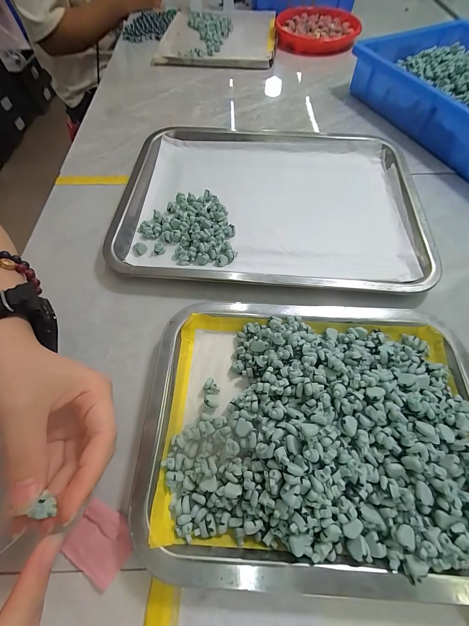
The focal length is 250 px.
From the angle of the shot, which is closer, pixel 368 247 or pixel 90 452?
pixel 90 452

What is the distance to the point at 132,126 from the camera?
421mm

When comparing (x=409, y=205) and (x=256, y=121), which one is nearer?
(x=409, y=205)

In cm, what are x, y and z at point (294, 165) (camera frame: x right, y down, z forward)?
(8.7, -21.4, 36.8)

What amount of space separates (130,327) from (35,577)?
6.74 inches

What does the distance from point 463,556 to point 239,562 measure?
13.4cm

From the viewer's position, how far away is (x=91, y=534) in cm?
17.5

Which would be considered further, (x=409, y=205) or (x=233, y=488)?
(x=409, y=205)

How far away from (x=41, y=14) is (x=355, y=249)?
0.997m

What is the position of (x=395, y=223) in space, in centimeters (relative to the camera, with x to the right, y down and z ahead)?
(19.3, -10.7, 30.4)

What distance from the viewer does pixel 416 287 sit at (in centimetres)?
24.9

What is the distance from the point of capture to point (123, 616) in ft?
0.517

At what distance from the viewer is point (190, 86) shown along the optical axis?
1.614 ft

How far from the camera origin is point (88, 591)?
16.3 centimetres

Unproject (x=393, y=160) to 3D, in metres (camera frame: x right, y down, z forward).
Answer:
(0.220, -0.211, 0.351)

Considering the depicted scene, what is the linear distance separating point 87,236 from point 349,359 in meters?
0.314

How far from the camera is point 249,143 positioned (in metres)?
0.372

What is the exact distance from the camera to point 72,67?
33.51 inches

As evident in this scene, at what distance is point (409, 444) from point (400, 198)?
0.290 meters

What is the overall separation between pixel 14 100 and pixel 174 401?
2.836 meters

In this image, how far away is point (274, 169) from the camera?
362 millimetres

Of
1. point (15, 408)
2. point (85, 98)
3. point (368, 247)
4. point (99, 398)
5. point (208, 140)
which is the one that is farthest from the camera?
point (85, 98)

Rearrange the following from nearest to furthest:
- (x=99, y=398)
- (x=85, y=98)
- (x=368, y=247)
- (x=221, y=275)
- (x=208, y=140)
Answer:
(x=99, y=398)
(x=221, y=275)
(x=368, y=247)
(x=208, y=140)
(x=85, y=98)
